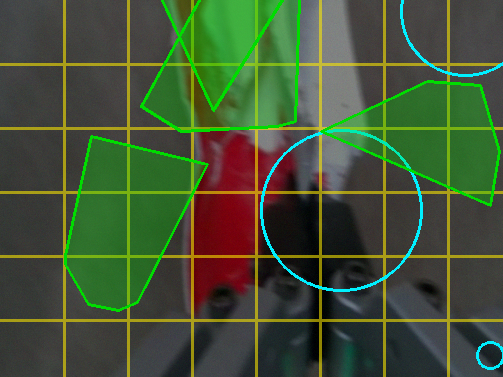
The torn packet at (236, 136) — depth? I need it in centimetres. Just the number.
14.8
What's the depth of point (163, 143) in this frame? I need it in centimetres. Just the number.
28.7
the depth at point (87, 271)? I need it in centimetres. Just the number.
26.5
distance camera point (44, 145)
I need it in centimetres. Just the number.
30.1
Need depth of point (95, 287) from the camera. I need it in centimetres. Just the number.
26.0
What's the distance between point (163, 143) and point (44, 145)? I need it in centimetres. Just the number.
10.9
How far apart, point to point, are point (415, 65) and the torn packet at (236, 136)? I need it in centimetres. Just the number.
21.2
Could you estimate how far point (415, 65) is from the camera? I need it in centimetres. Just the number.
28.1
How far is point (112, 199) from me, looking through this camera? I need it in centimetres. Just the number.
27.9
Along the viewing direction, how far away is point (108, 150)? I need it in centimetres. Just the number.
29.2
